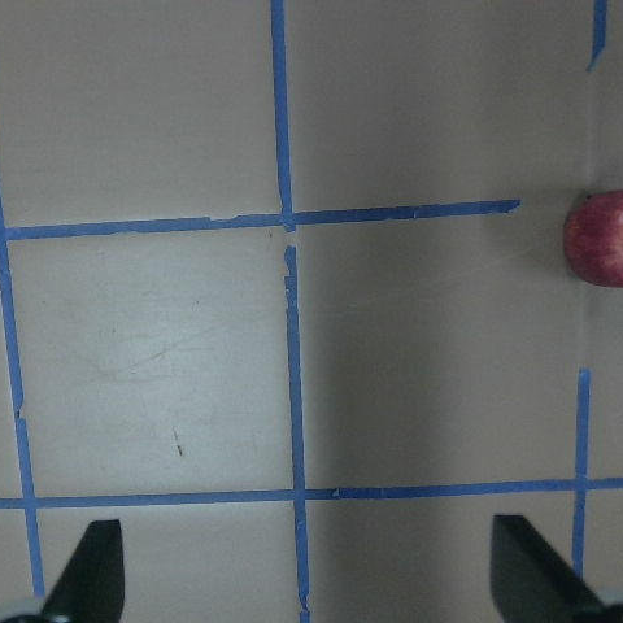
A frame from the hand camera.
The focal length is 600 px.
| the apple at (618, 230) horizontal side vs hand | right |
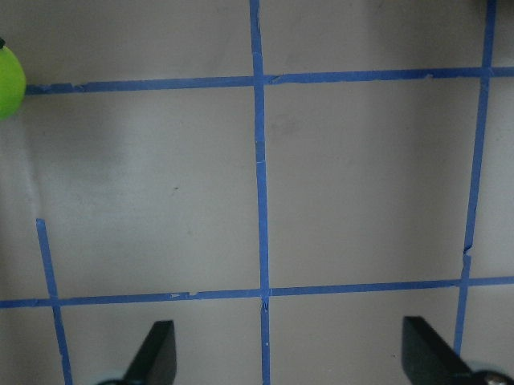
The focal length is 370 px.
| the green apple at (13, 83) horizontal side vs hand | left |
